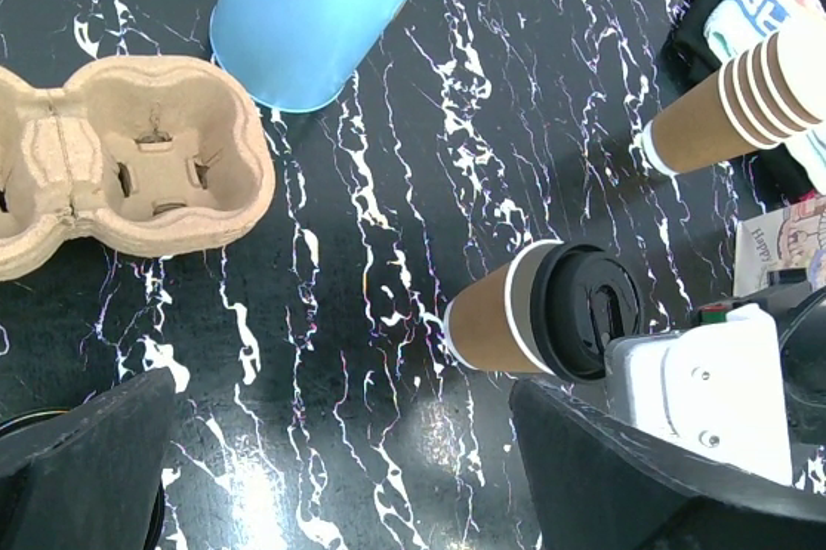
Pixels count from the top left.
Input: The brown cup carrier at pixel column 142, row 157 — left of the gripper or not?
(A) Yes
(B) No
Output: A
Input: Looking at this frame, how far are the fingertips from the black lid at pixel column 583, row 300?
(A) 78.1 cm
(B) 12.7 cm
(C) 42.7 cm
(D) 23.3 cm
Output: D
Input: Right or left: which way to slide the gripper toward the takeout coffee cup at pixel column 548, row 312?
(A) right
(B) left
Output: A
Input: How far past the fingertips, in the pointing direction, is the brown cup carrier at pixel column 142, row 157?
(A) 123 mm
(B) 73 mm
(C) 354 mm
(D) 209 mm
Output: D
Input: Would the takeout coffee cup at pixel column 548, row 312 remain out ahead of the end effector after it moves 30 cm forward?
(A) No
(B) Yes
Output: A
